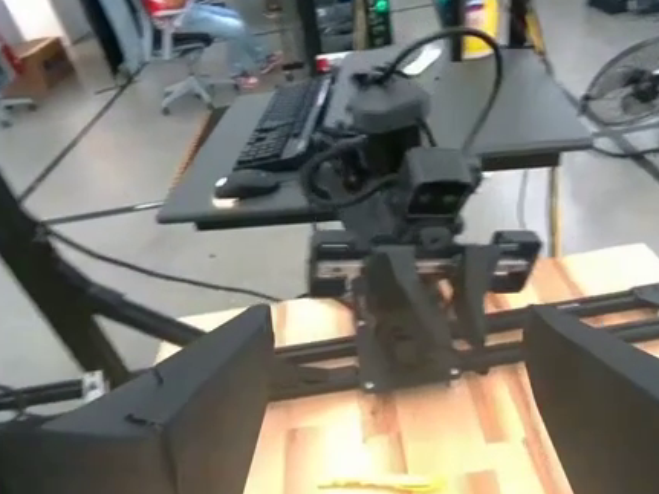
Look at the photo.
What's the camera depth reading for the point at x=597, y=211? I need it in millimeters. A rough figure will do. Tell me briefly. I'd say 2196 mm.
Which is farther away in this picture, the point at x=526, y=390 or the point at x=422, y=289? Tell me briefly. Farther: the point at x=526, y=390
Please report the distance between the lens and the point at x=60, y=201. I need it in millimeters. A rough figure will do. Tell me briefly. 3200 mm.
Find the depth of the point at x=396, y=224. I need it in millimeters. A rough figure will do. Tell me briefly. Around 379 mm.
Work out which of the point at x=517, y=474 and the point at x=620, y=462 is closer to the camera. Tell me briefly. Closer: the point at x=620, y=462
